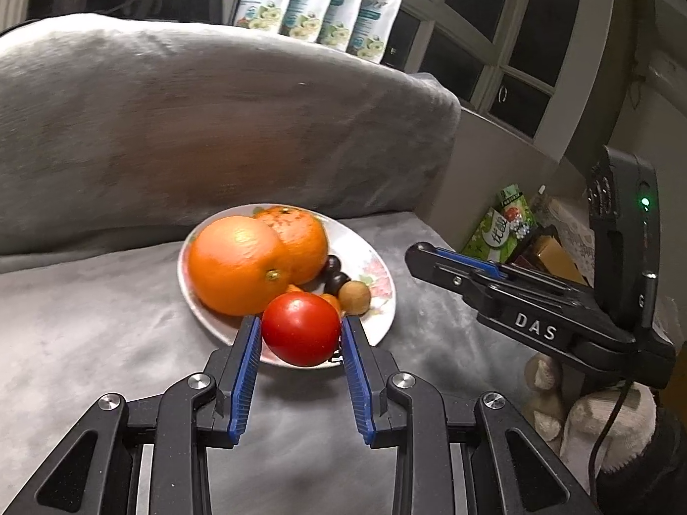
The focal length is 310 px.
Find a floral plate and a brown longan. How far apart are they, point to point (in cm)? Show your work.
Floral plate: pixel (379, 306), depth: about 24.1 cm
Brown longan: pixel (354, 296), depth: about 22.6 cm
Difference in the image plane: about 2.7 cm
Depth difference = 24.1 - 22.6 = 1.5 cm
Straight-line distance = sqrt(difference in the image plane^2 + depth difference^2) = sqrt(2.7^2 + 1.5^2) = 3.1 cm
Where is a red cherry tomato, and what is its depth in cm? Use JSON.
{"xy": [302, 328], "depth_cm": 11.3}
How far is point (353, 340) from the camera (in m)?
0.103
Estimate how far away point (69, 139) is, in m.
0.159
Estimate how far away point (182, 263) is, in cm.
21.6
